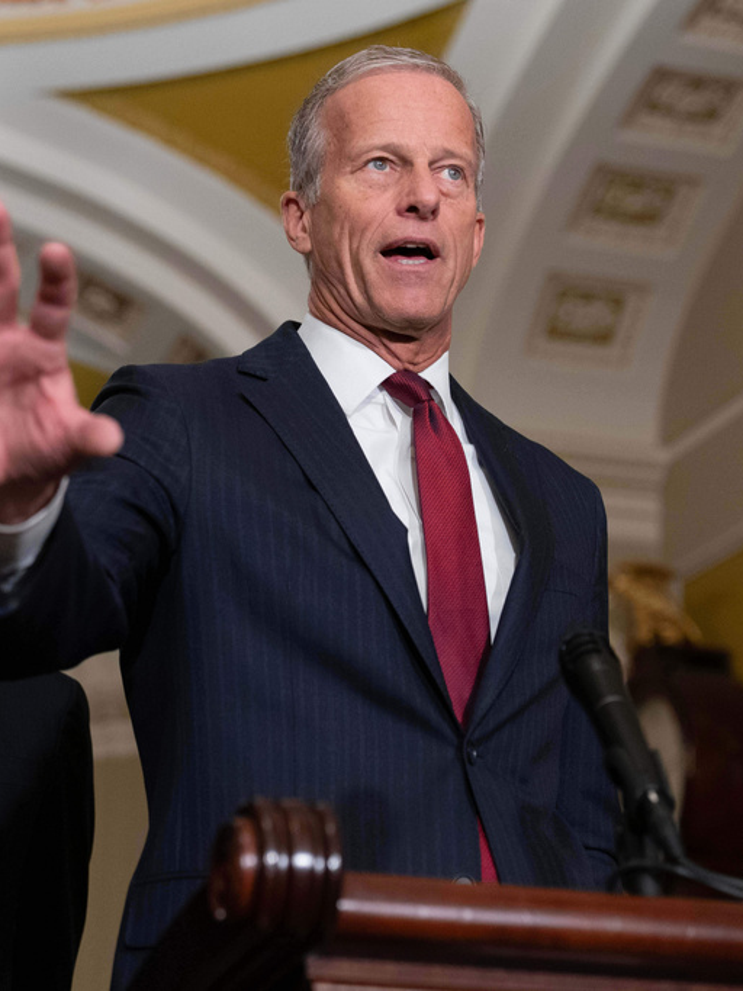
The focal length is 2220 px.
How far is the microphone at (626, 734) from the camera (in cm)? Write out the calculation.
Edge pixels: (576, 632), (674, 863)
Actual size across the view ≈ 14.6 cm
Size in the image = √((674 − 576)² + (863 − 632)²) = 251 px
Depth = focal length × actual size ÷ size in the image = 2220 × 14.6 ÷ 251 = 129.1 cm
